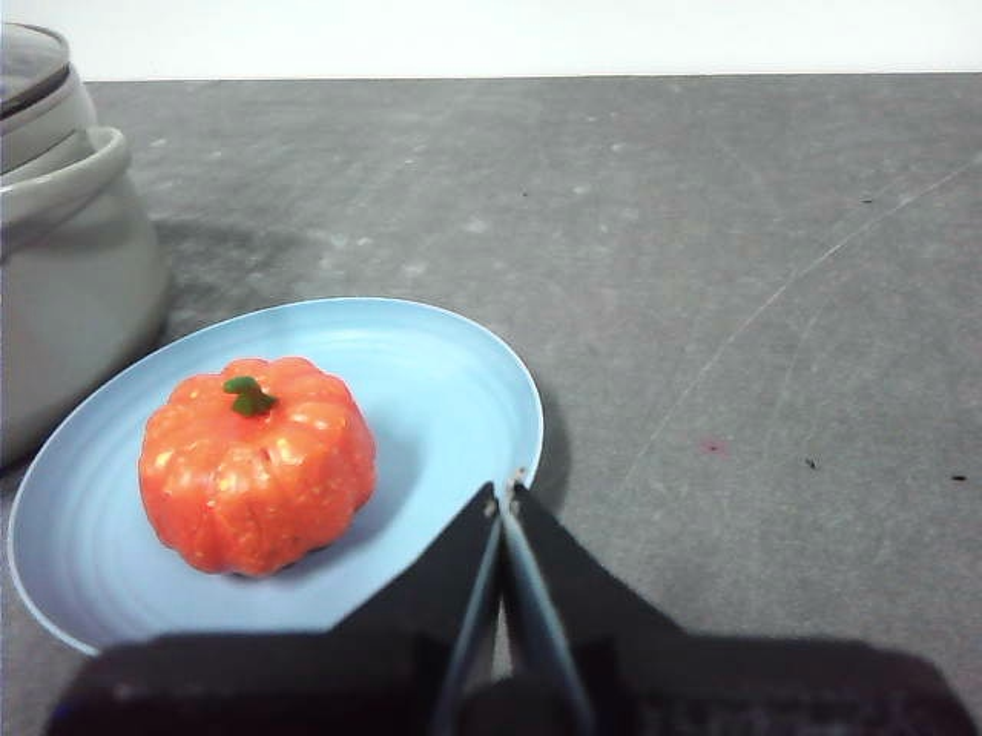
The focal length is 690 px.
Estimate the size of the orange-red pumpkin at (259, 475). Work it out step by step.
Real span ≈ 7.4 cm
Edges: (209, 374), (300, 557)
Apparent span = sqrt((300 - 209)^2 + (557 - 374)^2) = 204 px
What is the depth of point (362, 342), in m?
0.345
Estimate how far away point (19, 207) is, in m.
0.242
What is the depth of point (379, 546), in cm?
25.5
